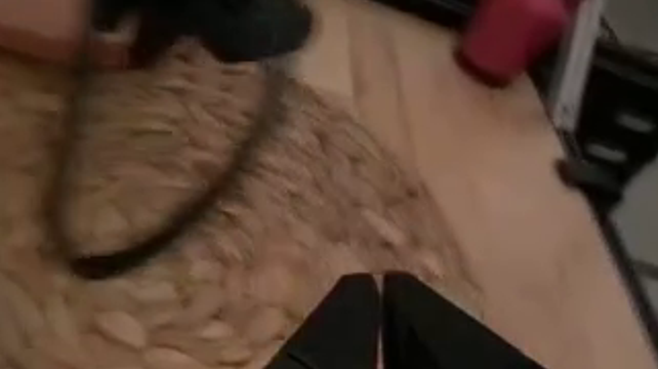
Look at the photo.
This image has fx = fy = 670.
The surface at <415, 191> is how far from the camera?
43.3 centimeters
Less than 89 centimeters between the lens and the surface at <394, 3>?
yes
Where along the depth axis is the surface at <19, 121>, counting from the camera?
32.2 centimeters
Compare the depth of the surface at <183, 58> and the surface at <101, 189>. Which is farther?
the surface at <183, 58>
How far does the camera sit from the surface at <60, 5>?
41.0 centimeters
I'd like the distance from the camera to the surface at <15, 99>.
33.2 centimeters
Measure how far the surface at <183, 58> and the surface at <15, 99> are from each other.
11.9 centimeters
